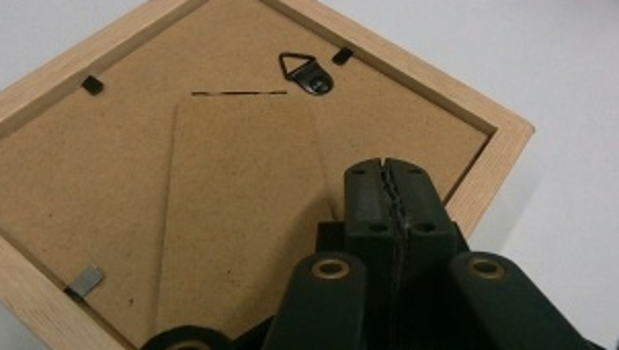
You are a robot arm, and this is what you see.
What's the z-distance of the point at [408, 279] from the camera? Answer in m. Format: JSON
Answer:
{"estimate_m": 0.075}
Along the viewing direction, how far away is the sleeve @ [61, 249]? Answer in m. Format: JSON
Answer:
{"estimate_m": null}
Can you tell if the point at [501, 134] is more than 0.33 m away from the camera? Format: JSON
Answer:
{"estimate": false}
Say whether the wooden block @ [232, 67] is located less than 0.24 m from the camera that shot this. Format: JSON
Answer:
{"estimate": null}
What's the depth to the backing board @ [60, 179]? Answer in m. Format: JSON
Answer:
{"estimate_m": 0.121}
